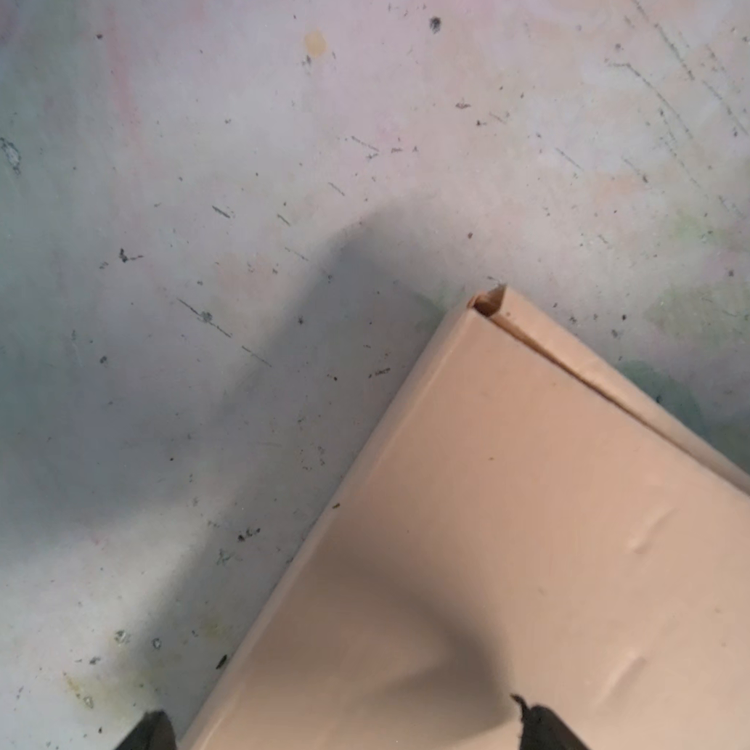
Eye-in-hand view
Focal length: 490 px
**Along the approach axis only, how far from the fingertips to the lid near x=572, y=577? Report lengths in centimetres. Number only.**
1.5

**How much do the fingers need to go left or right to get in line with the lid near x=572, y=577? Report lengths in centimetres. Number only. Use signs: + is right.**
4.6

